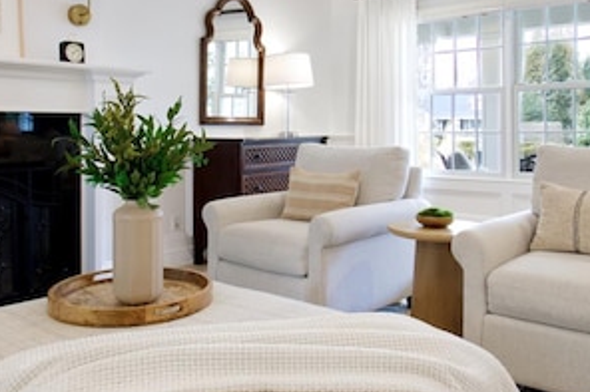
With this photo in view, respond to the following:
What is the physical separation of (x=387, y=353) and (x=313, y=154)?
2393 millimetres

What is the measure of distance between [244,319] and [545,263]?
1212 mm

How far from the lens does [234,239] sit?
321cm

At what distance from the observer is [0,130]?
10.6 ft

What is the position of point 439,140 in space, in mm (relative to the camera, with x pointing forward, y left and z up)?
(5310, -1237, 490)

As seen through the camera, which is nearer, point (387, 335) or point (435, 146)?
point (387, 335)

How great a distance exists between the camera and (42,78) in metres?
3.33

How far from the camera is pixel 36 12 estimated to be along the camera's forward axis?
3.35 meters

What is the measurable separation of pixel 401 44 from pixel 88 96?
9.16 feet

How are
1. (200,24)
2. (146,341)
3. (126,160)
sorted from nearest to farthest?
(146,341) → (126,160) → (200,24)

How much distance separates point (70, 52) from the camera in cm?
343

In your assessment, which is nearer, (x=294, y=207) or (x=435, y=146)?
(x=294, y=207)

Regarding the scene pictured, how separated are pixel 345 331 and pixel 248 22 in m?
3.83

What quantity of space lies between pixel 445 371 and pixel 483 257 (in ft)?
3.39

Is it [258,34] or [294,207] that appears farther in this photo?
[258,34]

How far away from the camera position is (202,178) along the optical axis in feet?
14.7

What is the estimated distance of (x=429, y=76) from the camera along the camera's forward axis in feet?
17.4

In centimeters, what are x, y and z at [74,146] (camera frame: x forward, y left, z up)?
(353, 126, 29)

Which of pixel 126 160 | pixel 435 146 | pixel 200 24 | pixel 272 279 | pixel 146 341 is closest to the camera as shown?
pixel 146 341

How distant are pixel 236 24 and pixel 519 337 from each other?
3.38m

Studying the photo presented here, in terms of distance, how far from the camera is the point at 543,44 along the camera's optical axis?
4689 millimetres

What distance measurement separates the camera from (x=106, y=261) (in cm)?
357

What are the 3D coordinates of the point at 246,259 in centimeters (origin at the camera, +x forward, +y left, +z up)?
(317, 25, -31)
